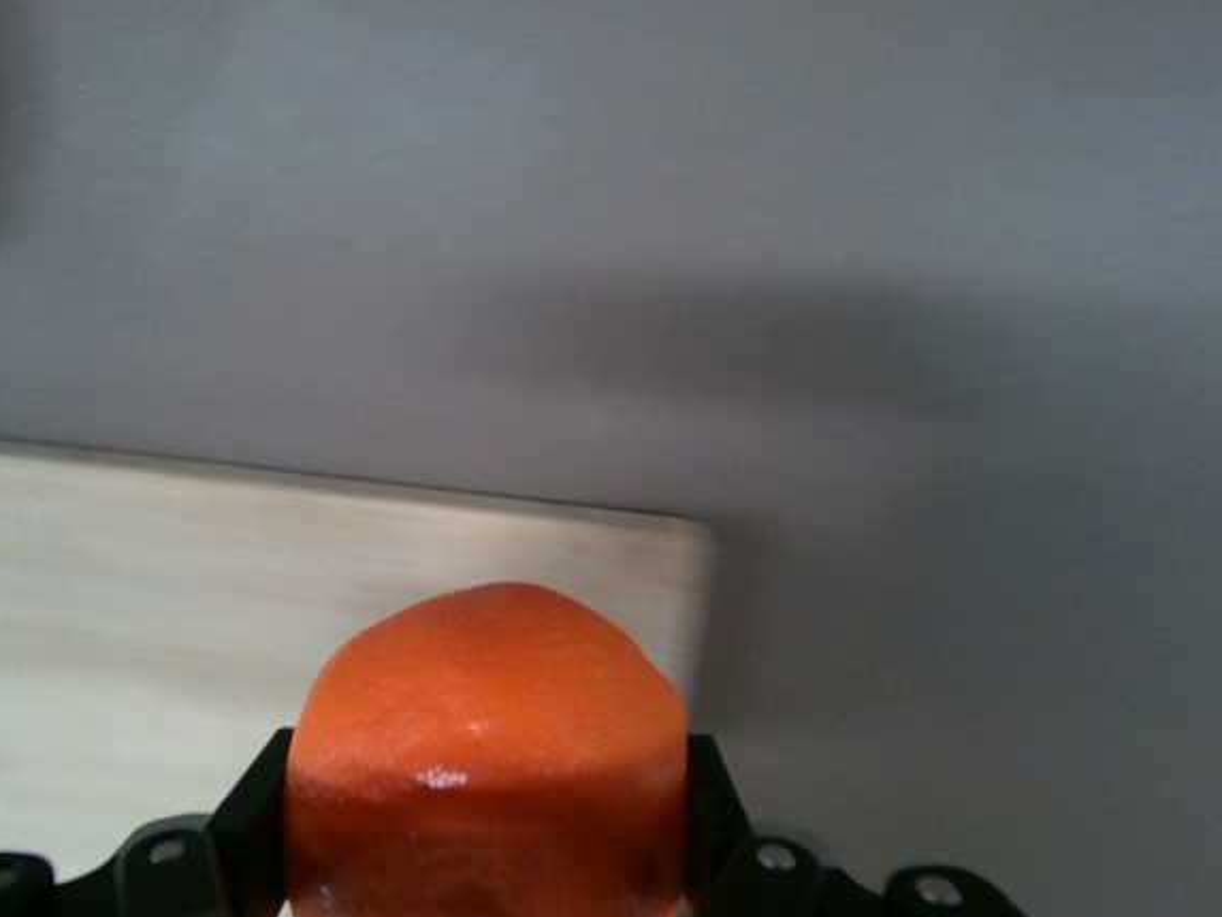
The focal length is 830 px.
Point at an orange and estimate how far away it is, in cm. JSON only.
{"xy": [485, 794], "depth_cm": 12.2}
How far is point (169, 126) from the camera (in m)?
0.224
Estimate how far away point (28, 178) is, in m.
0.230
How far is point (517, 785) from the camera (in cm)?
12.2
